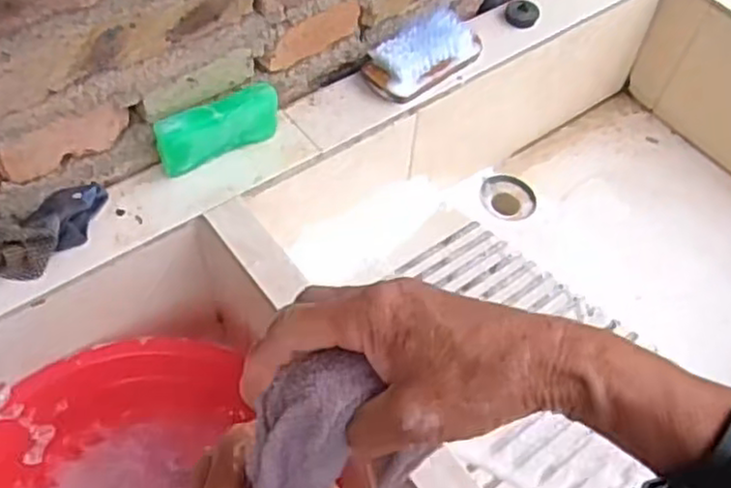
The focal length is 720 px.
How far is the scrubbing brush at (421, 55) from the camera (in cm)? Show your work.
Edge pixels: (372, 85), (467, 26)
Physical span across the view ≈ 11.4 cm
Span in pixels = √((467 - 372)² + (85 - 26)²) = 112 px
Depth = focal length · physical span / span in pixels = 720 · 11.4 / 112 = 73.3 cm
